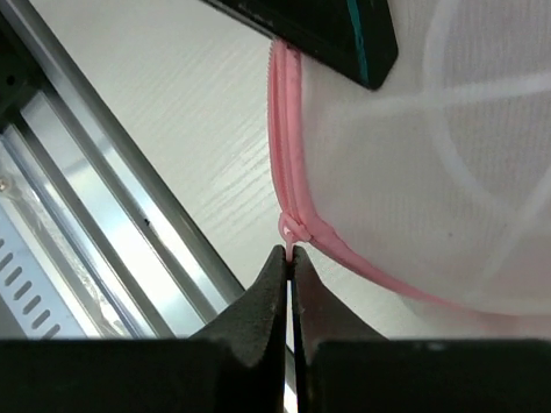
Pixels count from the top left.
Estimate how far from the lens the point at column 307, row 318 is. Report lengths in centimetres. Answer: It's roughly 9.0 centimetres from the lens.
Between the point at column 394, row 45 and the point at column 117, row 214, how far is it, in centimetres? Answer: About 20.1 centimetres, straight-line.
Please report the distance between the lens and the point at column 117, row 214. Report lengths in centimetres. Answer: It's 26.8 centimetres away.
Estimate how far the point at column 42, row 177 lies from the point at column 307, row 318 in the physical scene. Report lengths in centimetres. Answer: Close to 24.8 centimetres.
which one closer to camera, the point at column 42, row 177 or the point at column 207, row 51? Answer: The point at column 207, row 51, it seems.
